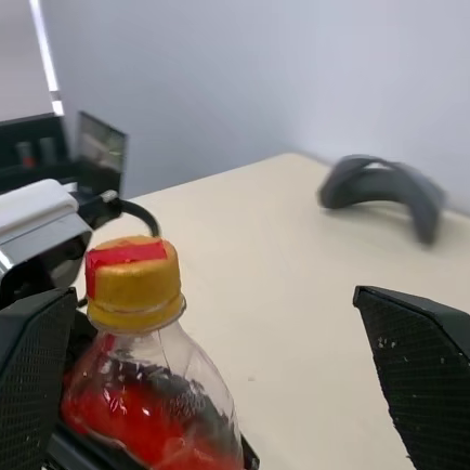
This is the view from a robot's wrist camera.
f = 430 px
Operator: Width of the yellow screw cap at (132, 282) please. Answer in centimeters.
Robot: The estimated width of the yellow screw cap at (132, 282) is 2.7 centimeters.
